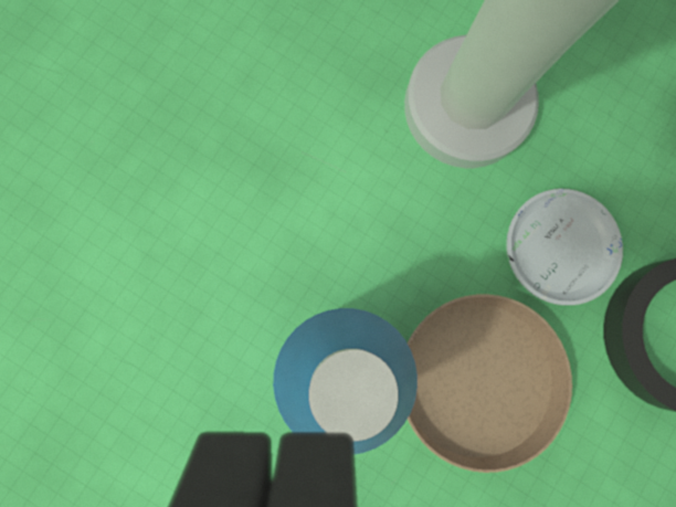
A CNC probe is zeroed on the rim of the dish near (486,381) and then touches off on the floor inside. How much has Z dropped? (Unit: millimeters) 19
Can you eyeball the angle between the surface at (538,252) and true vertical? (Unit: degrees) 90
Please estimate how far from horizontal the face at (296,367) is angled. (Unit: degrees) 63
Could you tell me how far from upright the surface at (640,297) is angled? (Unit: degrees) 90
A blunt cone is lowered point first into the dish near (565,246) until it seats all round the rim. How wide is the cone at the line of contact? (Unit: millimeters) 74
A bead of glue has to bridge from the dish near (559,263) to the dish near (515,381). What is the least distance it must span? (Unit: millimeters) 14
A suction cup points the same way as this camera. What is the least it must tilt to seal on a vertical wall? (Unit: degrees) 82
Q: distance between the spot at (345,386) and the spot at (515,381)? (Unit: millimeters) 215
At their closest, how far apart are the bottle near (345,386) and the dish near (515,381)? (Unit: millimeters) 7
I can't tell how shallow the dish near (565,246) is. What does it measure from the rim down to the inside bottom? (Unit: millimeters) 9
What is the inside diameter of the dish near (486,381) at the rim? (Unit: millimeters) 107
